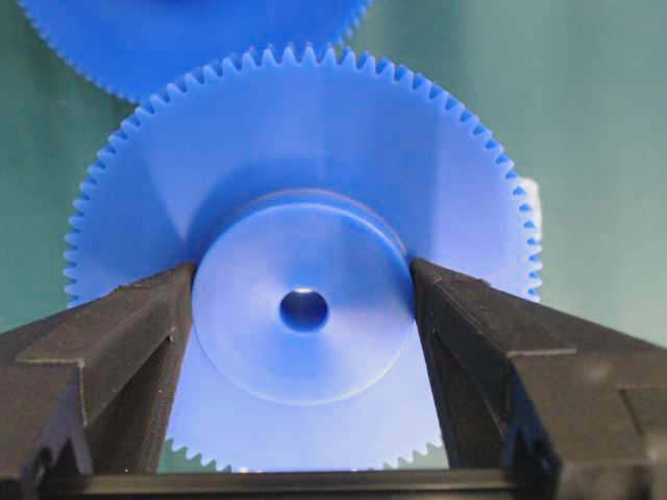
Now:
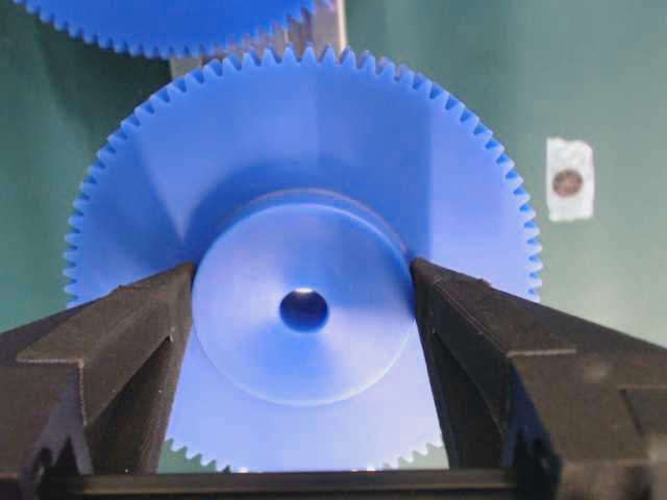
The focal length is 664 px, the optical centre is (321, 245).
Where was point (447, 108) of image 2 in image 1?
moved
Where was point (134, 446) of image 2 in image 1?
on the gripper
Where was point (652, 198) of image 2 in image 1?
[593, 221]
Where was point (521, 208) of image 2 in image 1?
moved
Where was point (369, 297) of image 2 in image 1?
moved
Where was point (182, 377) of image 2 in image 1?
moved
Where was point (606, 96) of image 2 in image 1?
[548, 135]
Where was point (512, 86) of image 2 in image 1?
hidden
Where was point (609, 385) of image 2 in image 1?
on the gripper
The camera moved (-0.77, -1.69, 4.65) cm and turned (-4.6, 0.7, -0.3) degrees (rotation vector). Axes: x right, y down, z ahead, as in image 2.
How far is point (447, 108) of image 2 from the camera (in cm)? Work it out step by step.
Match in image 1: it moved, so can't triangulate
Depth ≈ 14.8 cm
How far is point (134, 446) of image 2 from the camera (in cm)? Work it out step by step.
Match in image 1: it moves with the camera, so can't triangulate
Depth ≈ 12.7 cm
